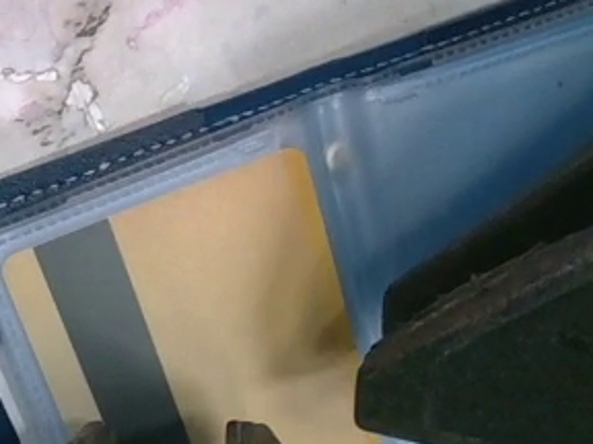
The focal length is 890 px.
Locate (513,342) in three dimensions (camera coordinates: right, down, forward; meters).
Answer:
(0.030, 0.017, 0.127)

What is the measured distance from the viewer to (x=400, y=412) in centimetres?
13.7

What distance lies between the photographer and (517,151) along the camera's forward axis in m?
0.174

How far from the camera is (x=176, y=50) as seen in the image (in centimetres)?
15.2

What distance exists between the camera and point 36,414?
144 millimetres

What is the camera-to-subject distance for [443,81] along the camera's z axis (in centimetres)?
16.6

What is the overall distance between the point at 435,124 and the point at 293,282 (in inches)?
1.51

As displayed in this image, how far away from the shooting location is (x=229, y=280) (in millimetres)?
155

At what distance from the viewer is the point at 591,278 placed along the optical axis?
0.118 m

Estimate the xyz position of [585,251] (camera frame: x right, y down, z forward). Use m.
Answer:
(0.037, 0.004, 0.119)

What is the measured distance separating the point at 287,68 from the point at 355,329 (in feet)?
0.162

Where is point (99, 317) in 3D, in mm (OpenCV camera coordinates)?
(-33, 16, 145)

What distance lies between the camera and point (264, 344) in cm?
16.1

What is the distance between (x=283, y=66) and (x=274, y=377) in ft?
0.183

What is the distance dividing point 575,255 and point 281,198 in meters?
0.055

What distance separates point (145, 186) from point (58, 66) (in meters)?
0.023

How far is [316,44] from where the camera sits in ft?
0.537
